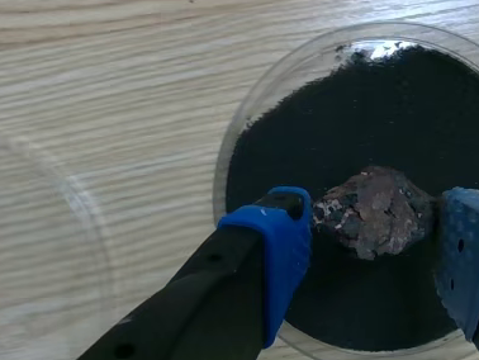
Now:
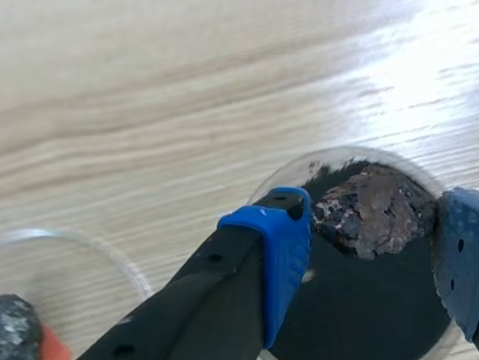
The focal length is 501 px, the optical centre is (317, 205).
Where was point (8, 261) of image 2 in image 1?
out of view
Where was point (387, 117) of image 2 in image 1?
out of view
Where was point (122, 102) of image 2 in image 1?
out of view
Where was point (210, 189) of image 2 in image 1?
[186, 75]
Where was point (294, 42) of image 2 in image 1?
out of view
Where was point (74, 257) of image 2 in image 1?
out of view
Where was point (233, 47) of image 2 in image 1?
out of view
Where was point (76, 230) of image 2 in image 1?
out of view
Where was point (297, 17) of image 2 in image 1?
out of view
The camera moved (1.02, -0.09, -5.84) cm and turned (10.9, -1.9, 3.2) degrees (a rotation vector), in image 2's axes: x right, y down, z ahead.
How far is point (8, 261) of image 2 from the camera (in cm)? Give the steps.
Same point in image 1: out of view, so can't triangulate
Depth ~ 20.4 cm
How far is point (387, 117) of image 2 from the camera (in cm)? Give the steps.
Same point in image 1: out of view, so can't triangulate
Depth ~ 21.2 cm
